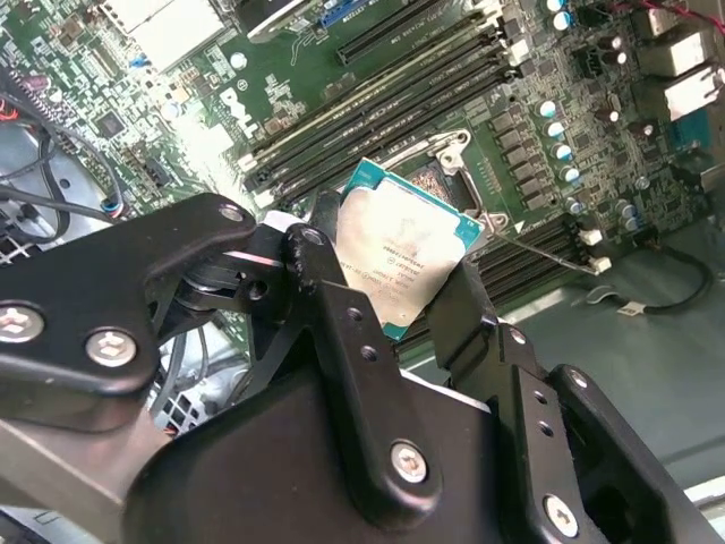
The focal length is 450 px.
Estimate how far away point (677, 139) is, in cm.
25.0
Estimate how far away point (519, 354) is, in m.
0.113
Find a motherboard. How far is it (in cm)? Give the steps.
Position in the image: (537, 113)
Edges: (79, 132), (717, 132)
Size in pixels = 717 - 79 = 638 px
Actual size ≈ 34.2 cm
Depth = focal length × actual size / size in pixels = 450 × 34.2 / 638 = 24.1 cm
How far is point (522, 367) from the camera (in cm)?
10.8
